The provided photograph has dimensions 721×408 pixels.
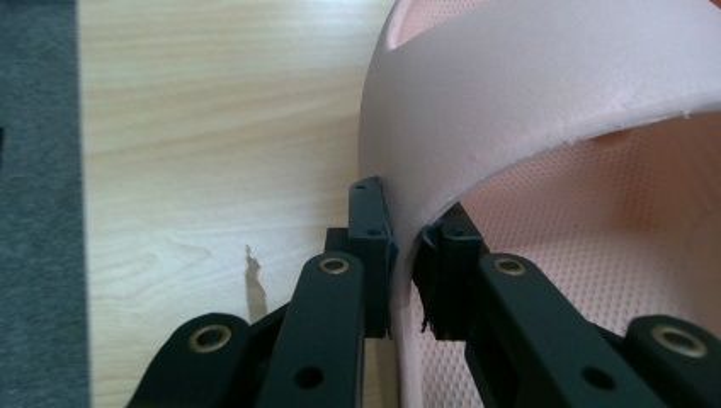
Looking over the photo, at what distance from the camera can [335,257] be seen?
0.076m

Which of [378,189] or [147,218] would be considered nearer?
[378,189]

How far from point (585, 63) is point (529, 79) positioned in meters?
0.010

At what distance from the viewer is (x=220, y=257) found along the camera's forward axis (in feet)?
0.621

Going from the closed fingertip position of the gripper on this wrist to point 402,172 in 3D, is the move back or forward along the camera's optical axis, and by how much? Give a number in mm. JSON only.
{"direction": "back", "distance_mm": 20}

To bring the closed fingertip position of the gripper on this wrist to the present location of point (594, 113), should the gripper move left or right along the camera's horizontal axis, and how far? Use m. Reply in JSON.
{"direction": "right", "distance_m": 0.034}

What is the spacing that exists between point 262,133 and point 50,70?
3.144 feet

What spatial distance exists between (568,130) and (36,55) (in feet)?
3.829

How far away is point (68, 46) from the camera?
88.0 cm

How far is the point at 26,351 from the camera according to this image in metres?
0.682

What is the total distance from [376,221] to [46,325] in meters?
0.890

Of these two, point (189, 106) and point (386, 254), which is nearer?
point (386, 254)

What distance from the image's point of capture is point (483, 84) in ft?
0.265

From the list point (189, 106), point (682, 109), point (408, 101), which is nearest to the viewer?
point (682, 109)

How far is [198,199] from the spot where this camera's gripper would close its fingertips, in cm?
12.8

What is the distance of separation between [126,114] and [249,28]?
93 millimetres

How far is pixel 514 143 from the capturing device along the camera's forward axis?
0.241 feet

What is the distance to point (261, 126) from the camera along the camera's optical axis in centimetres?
21.7

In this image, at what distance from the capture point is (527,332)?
0.056 m

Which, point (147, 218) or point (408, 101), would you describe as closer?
point (408, 101)

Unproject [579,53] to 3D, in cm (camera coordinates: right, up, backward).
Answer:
(4.5, 3.0, -7.4)

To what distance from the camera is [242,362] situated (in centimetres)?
5.5

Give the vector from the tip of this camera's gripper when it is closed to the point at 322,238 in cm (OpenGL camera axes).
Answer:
(-3.1, -1.3, -9.2)

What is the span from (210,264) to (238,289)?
0.065ft

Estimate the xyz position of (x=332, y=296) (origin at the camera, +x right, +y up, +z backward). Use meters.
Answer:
(-0.005, -0.017, -0.065)

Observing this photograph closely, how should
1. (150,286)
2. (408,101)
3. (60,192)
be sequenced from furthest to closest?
(60,192), (150,286), (408,101)

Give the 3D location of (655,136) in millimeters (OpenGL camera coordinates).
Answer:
(137, 31, -168)
